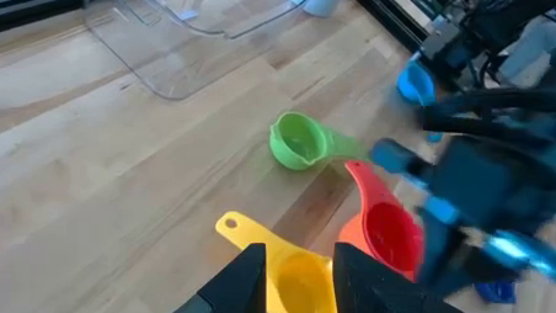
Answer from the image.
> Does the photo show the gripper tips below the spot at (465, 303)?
no
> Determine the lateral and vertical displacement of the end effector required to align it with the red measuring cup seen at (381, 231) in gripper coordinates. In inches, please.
4.1 in right, then 4.7 in down
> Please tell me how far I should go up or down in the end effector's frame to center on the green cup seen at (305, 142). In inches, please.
1.9 in down
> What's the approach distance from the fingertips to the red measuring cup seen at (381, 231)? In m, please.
roughly 0.273 m
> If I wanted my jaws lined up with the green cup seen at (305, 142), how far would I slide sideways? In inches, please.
1.3 in right
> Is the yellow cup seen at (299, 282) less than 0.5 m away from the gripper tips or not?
yes
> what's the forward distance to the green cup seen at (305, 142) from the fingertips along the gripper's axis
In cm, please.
roughly 36.9 cm
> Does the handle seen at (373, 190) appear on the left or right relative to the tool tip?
right
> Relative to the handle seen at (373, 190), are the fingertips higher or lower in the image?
lower
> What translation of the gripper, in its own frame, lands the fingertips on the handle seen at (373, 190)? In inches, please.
3.9 in right, then 3.4 in down, then 11.8 in forward
